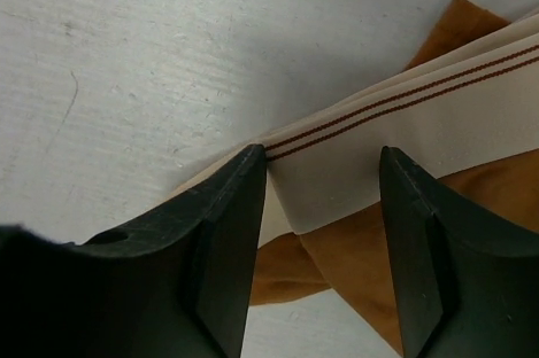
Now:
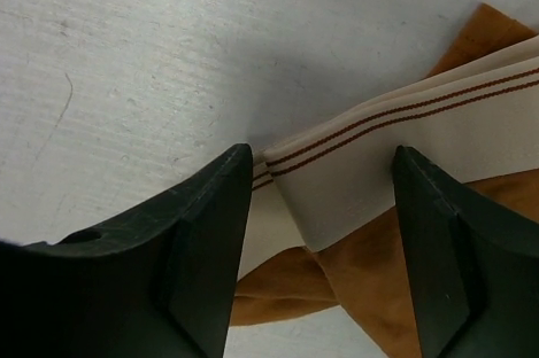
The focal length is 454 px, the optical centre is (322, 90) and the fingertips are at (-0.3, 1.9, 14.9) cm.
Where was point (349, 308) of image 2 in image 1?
[342, 291]
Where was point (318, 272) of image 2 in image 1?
[309, 257]
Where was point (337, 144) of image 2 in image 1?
[324, 136]
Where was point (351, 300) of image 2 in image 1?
[342, 283]
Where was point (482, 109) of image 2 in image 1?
[461, 97]
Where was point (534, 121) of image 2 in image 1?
[508, 104]
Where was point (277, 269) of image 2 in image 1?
[272, 253]
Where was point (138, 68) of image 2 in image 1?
[138, 64]
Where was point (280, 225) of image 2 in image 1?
[274, 210]
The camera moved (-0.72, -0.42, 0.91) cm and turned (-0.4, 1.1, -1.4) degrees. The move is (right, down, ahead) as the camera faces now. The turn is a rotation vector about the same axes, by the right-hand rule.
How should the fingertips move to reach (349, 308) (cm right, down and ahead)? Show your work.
In image 1: (342, 291)
Lens distortion: small
Without the rotation = (342, 291) rotated by (0.4, -1.1, 1.4) degrees = (328, 287)
Parallax in x = 328 − 349 = -21 px
Pixels from centre = 328 − 322 = 6 px
Depth = (focal length × move right − pixels from centre × move ahead) ÷ parallax = (454 × (-0.72) − 6 × 0.91) ÷ (-21) = (-326.88 − 5.46) ÷ (-21) = -332.34 ÷ (-21) = 15.8 cm
Right of the camera = (x − centre x) × depth ÷ focal length = (349 − 322) × 15.8 ÷ 454 = 0.9 cm
Down from the camera = (y − centre y) × depth ÷ focal length = (308 − 90) × 15.8 ÷ 454 = 7.6 cm
Offset = (right, down, depth) − fingertips = (0.9, 7.6, 15.8) − (-0.3, 1.9, 14.9) = (1.2, 5.7, 0.9) cm
If I closed now, would that point be between the fingertips? no
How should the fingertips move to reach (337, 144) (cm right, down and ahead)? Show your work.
In image 1: (324, 136)
Lens distortion: small
Without the rotation = (324, 136) rotated by (0.4, -1.1, 1.4) degrees = (314, 133)
Parallax in x = 314 − 337 = -23 px
Pixels from centre = 314 − 322 = -8 px
Depth = (focal length × move right − pixels from centre × move ahead) ÷ parallax = (454 × (-0.72) − (-8) × 0.91) ÷ (-23) = (-326.88 − (-7.28)) ÷ (-23) = -319.6 ÷ (-23) = 13.9 cm
Right of the camera = (x − centre x) × depth ÷ focal length = (337 − 322) × 13.9 ÷ 454 = 0.5 cm
Down from the camera = (y − centre y) × depth ÷ focal length = (144 − 90) × 13.9 ÷ 454 = 1.7 cm
Offset = (right, down, depth) − fingertips = (0.5, 1.7, 13.9) − (-0.3, 1.9, 14.9) = (0.8, -0.2, -1.0) cm
If I closed now, would that point be between the fingertips? yes
